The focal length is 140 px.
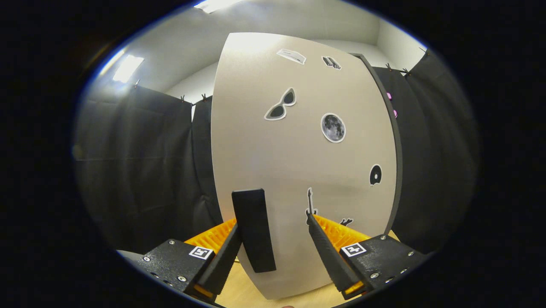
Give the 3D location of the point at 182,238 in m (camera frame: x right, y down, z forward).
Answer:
(-0.802, 0.772, 0.784)

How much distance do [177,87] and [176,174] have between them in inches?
65.41

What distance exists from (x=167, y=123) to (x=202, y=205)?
87.7 cm

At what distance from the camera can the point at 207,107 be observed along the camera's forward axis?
1113 mm

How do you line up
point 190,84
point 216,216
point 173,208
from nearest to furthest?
point 173,208 < point 216,216 < point 190,84

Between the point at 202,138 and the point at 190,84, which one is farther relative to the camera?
the point at 190,84

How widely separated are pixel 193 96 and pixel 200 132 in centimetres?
70.7

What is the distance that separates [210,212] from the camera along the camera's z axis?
1.049 metres

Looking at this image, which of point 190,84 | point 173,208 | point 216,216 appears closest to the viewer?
point 173,208

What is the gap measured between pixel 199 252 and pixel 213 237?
0.104 ft

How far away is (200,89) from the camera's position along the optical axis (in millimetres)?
1309

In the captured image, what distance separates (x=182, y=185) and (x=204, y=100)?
0.925 m

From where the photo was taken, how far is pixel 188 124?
1.121 metres

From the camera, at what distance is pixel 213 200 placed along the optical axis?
108.6cm

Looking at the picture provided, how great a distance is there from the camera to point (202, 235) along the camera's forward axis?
0.091m

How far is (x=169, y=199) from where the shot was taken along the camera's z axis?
833mm

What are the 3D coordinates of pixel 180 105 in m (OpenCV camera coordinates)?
(-0.939, -0.591, 1.023)

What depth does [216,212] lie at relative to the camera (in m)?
1.056

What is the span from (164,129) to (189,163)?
42.6 cm

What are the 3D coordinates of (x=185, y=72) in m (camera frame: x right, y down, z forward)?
(-1.419, -1.556, 1.369)

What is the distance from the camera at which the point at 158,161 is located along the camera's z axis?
80.4 cm

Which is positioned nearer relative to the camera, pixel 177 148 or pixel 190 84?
pixel 177 148
